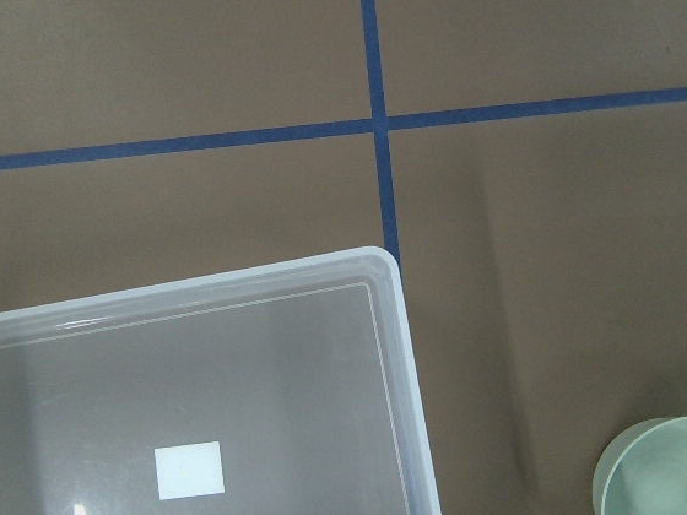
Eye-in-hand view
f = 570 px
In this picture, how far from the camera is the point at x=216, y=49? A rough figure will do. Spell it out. forty-one centimetres
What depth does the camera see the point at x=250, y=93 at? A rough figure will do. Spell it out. forty centimetres
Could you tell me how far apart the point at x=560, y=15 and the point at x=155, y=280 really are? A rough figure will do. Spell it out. thirty-four centimetres
